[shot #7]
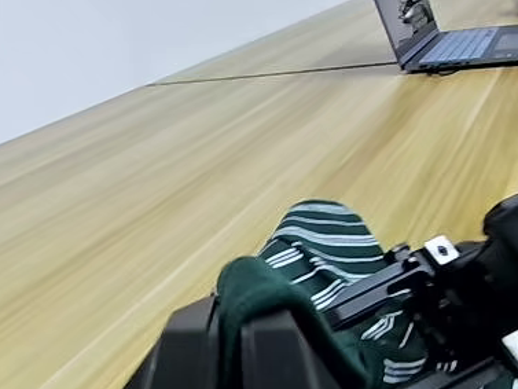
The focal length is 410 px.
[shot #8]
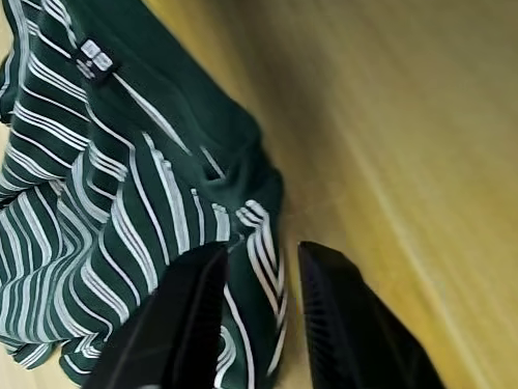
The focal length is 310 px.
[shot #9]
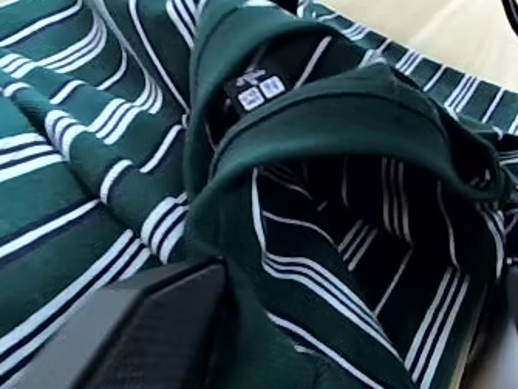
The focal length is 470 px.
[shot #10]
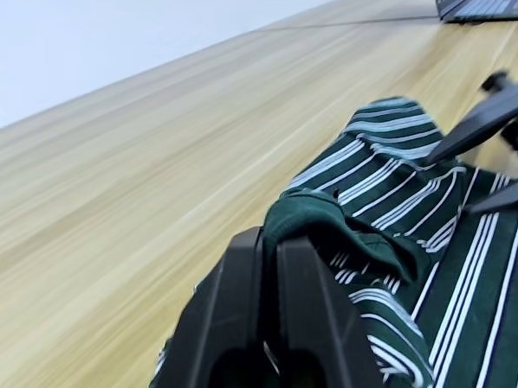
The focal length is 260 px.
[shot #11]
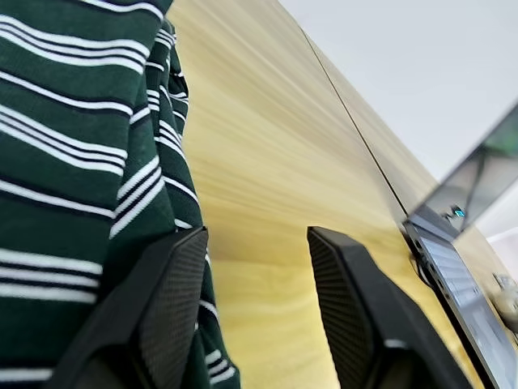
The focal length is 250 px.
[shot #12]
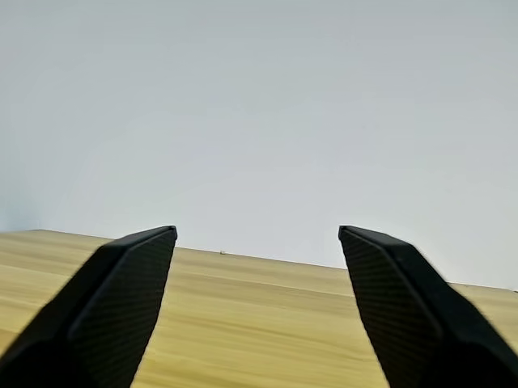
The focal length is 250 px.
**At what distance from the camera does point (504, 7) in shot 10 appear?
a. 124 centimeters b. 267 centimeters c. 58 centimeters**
c

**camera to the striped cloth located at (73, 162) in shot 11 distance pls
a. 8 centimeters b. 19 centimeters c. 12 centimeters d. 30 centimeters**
a

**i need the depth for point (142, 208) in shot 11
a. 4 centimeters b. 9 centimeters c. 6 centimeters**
b

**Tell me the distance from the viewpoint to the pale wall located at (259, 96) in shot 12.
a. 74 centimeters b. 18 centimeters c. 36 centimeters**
a

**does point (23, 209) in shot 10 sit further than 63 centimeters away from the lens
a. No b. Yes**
a

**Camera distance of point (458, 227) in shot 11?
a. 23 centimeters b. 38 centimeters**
b

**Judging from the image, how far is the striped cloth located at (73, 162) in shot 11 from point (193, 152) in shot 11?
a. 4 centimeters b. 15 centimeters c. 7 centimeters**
c

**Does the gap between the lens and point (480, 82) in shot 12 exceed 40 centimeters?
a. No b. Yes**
b

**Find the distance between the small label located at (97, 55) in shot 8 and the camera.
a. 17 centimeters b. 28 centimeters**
a

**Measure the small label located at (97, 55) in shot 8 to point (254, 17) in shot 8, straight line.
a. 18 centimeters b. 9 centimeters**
b

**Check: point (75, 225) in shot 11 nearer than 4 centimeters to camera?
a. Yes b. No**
b

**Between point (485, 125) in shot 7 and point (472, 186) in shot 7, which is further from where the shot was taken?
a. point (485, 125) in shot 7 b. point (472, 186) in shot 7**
a

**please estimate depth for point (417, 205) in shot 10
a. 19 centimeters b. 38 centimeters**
a

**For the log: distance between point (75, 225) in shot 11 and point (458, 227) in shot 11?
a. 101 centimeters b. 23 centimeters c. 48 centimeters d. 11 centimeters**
c

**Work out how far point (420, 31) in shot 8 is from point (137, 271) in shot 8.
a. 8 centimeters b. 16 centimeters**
b

